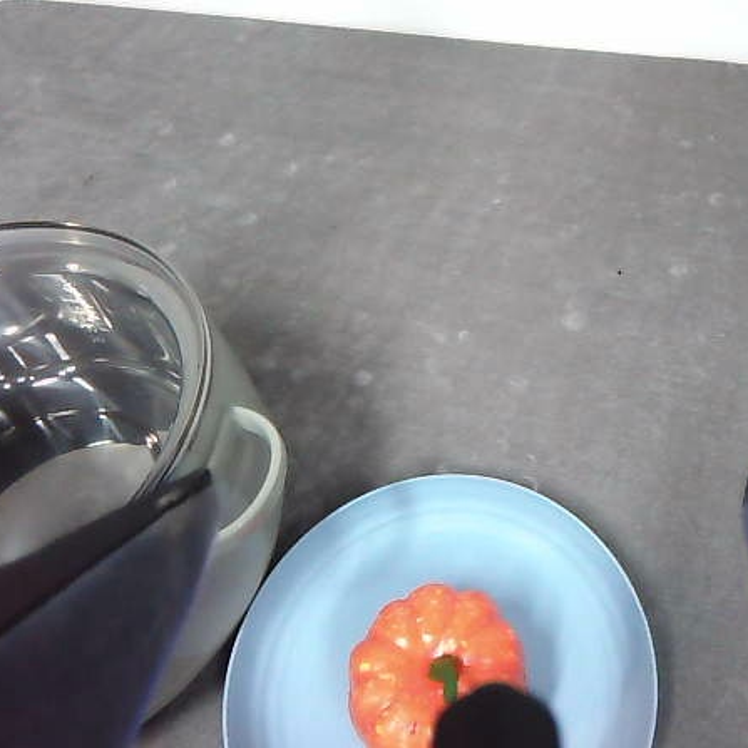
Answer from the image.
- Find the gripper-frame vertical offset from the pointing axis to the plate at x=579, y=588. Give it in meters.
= down by 0.185
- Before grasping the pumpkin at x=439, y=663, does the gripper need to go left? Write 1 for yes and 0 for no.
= 1
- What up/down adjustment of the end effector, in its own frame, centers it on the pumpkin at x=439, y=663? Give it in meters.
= down by 0.166
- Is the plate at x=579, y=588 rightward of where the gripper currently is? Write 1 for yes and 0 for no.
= 1
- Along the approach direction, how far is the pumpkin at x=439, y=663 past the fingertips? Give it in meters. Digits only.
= 0.130
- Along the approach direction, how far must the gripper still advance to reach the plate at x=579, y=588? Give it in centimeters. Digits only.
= 20.1
